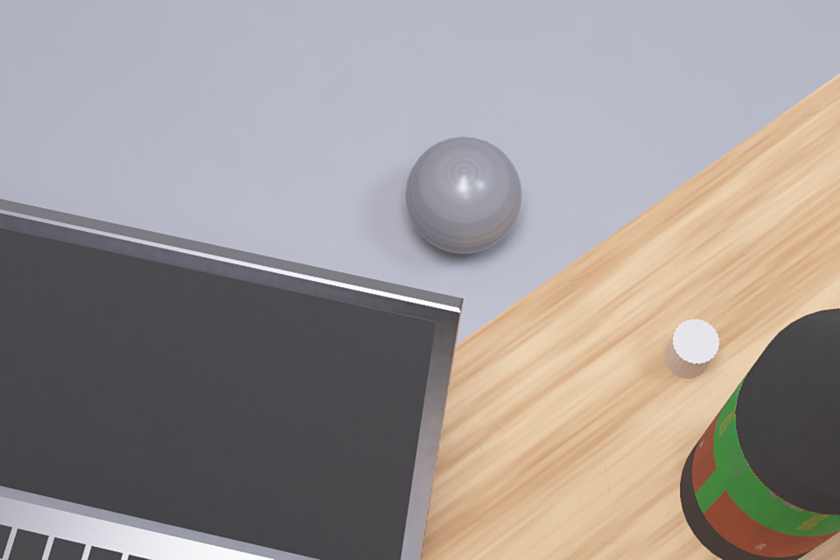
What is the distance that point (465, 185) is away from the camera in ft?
2.512

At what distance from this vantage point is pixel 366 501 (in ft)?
2.315

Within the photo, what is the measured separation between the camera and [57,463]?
73.4 centimetres

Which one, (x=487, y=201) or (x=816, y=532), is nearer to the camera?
(x=816, y=532)

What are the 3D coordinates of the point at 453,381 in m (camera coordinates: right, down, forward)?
(0.017, 0.053, 0.794)

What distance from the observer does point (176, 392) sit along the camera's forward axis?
2.230 ft

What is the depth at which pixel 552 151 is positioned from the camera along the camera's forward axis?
83.6 cm

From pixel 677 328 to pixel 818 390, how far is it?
21.2cm

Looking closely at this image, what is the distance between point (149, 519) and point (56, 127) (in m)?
0.231

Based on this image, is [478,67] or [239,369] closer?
[239,369]

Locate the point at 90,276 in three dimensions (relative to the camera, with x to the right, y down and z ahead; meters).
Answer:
(-0.137, -0.001, 0.640)

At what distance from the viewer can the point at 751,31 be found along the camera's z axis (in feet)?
2.818

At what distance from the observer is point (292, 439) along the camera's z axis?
2.249ft

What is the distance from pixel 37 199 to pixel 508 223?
0.256m

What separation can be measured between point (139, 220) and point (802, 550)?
38.0 centimetres

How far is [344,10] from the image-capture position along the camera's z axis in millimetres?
865

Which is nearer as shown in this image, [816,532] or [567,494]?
[816,532]
